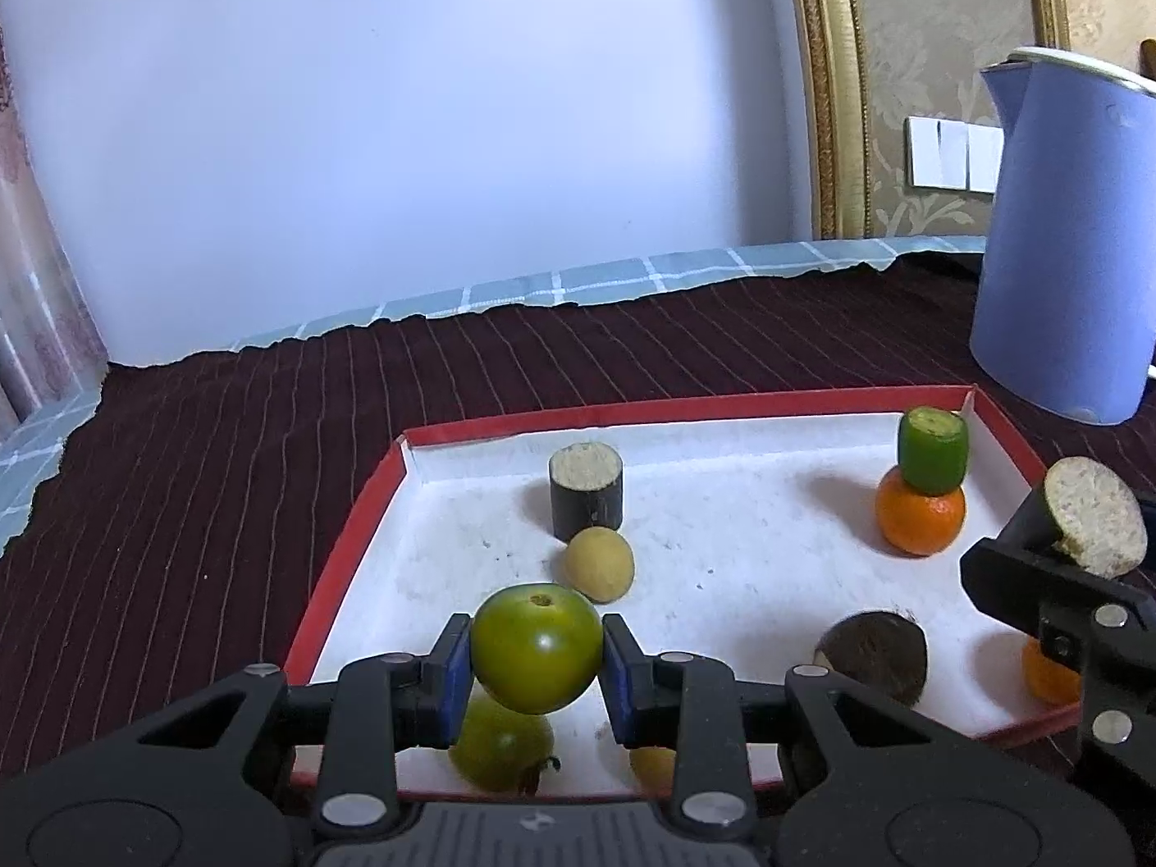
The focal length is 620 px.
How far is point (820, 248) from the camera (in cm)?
55.2
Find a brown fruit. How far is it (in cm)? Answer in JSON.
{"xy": [874, 654], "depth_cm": 17.4}
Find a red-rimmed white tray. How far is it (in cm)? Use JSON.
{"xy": [354, 559], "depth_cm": 25.5}
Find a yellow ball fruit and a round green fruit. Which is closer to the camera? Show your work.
Yellow ball fruit: pixel (597, 564), depth: about 23.6 cm
Round green fruit: pixel (538, 648), depth: about 12.6 cm
Depths: 12.6 < 23.6
Closer: round green fruit
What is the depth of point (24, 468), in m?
0.48
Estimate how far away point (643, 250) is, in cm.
79.2
